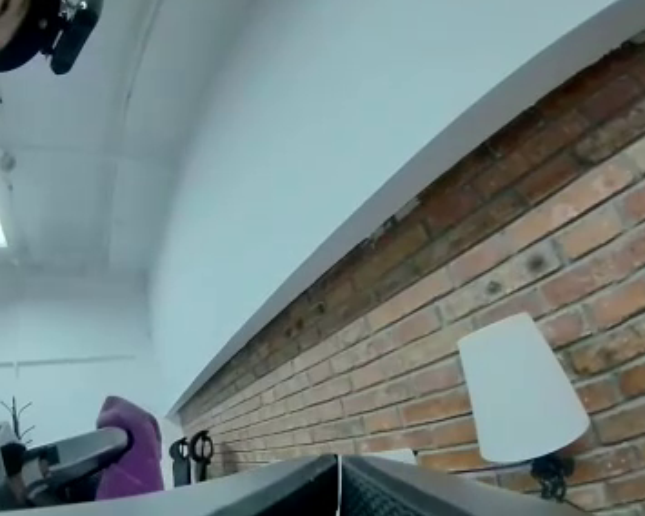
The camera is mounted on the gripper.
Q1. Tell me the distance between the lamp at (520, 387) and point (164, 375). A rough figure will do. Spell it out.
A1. two hundred sixty-two centimetres

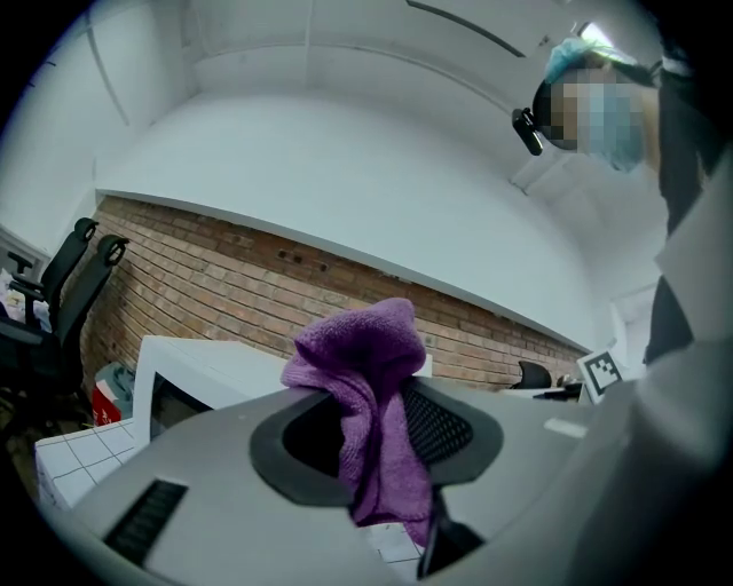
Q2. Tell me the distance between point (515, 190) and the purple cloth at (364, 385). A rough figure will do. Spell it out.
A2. one hundred ninety-seven centimetres

